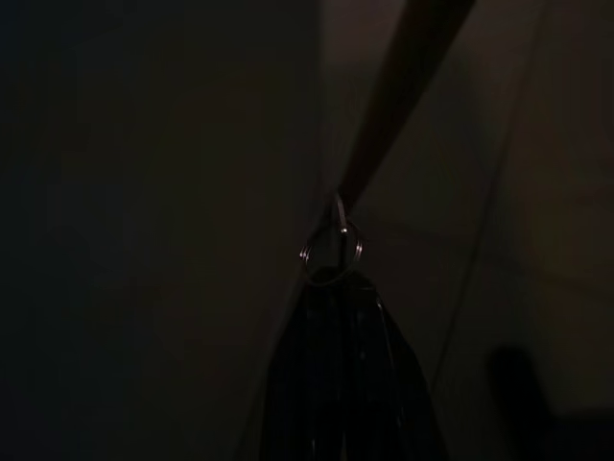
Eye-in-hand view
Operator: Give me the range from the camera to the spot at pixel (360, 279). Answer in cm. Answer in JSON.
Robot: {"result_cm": 9.6}
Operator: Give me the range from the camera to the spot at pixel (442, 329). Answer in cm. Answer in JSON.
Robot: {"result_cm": 62.7}
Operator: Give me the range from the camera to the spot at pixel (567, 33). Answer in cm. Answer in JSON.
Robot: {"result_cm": 75.7}
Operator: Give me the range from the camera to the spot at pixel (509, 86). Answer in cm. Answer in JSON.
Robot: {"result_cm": 74.7}
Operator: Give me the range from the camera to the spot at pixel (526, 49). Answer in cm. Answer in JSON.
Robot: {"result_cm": 75.7}
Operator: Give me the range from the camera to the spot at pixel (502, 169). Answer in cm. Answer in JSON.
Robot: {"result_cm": 71.6}
